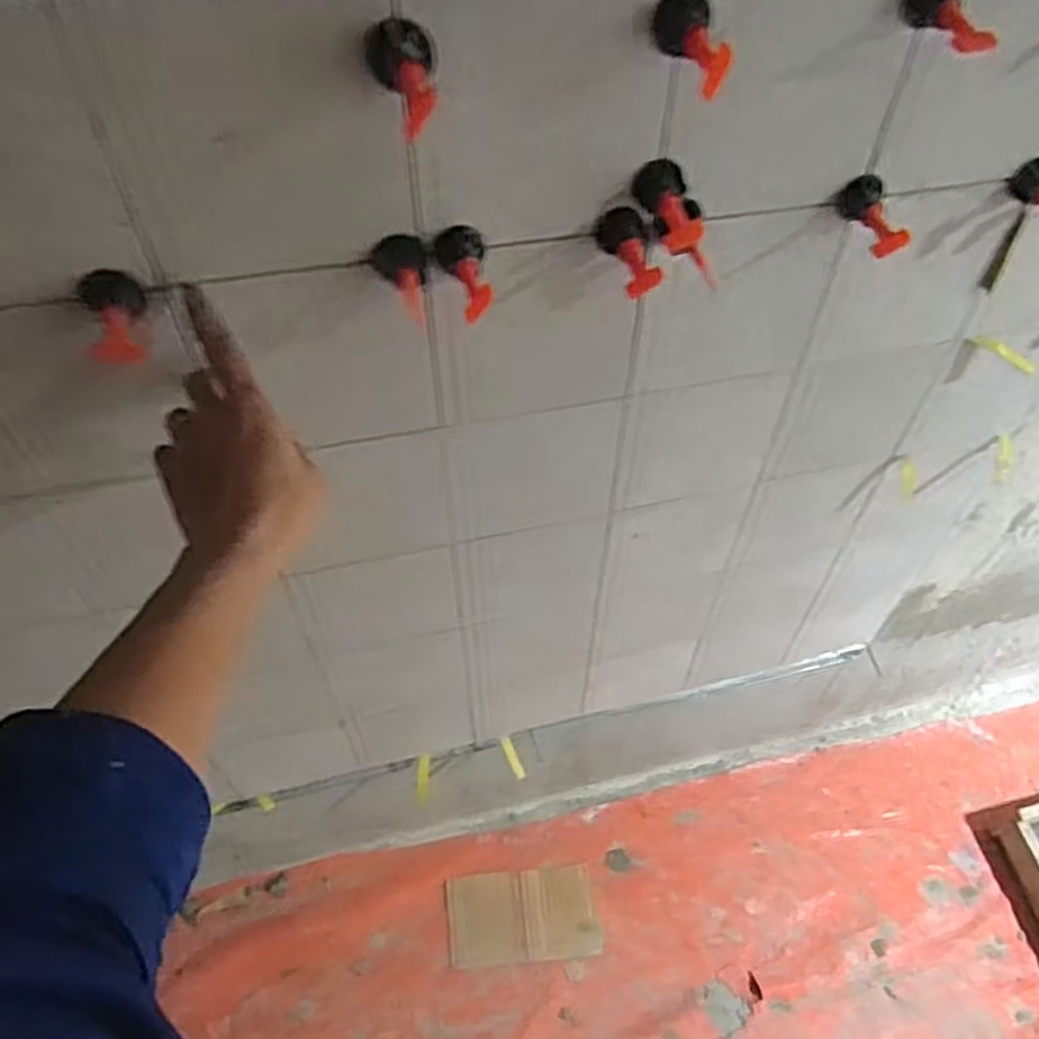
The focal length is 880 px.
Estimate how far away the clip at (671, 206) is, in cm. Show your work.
Opposite edges: (644, 163), (697, 245)
Physical size ~ 6.0 cm
Size in pixels = sqrt((697 - 644)**2 + (245 - 163)**2) = 98 px
Depth = focal length * physical size / size in pixels = 880 * 6.0 / 98 = 53.9 cm
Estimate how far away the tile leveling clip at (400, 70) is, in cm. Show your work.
Opposite edges: (369, 28), (426, 126)
Physical size ~ 5.7 cm
Size in pixels = sqrt((426 - 369)**2 + (126 - 28)**2) = 113 px
Depth = focal length * physical size / size in pixels = 880 * 5.7 / 113 = 44.4 cm
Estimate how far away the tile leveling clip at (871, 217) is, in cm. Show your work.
Opposite edges: (850, 180), (890, 256)
Physical size ~ 5.7 cm
Size in pixels = sqrt((890 - 850)**2 + (256 - 180)**2) = 86 px
Depth = focal length * physical size / size in pixels = 880 * 5.7 / 86 = 58.3 cm
